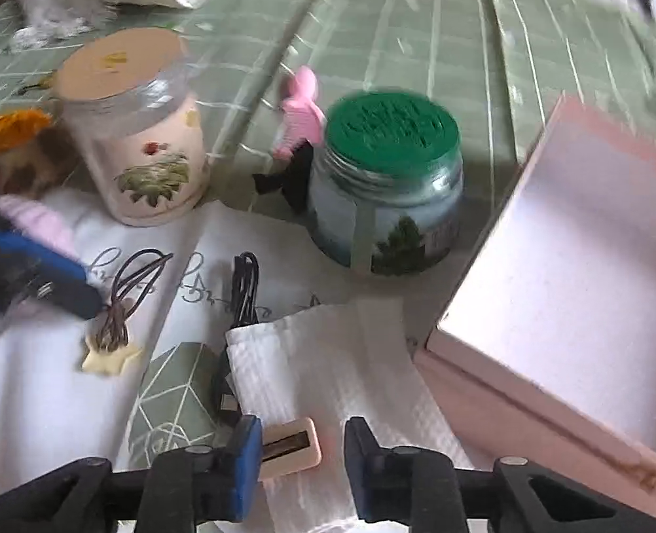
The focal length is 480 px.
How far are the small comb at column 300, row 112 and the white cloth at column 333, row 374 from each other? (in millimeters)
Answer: About 203 millimeters.
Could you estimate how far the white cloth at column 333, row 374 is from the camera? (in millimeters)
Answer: About 207 millimeters.
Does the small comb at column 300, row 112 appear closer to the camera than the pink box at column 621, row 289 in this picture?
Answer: No.
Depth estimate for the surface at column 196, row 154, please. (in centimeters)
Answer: About 27.3 centimeters.
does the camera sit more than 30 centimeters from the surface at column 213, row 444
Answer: No.
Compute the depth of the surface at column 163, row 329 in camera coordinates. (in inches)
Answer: About 9.4 inches.
